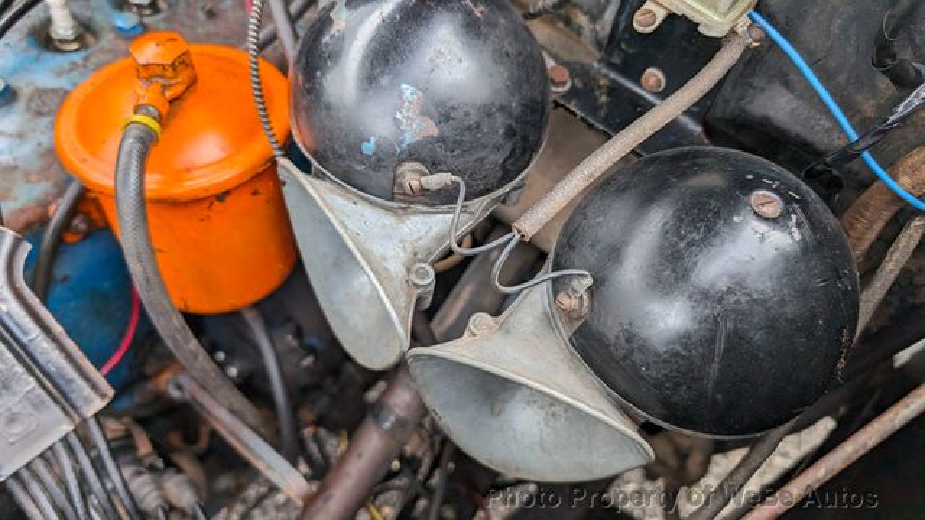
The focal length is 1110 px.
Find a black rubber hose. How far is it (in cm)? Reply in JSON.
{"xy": [153, 278], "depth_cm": 47.7}
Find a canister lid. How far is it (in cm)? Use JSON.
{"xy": [191, 126], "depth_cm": 50.8}
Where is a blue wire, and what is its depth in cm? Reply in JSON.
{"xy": [833, 107], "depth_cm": 45.7}
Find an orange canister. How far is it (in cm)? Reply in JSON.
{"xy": [194, 176], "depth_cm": 50.1}
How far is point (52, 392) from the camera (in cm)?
43.3
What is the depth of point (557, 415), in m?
0.441
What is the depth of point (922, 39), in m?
0.453
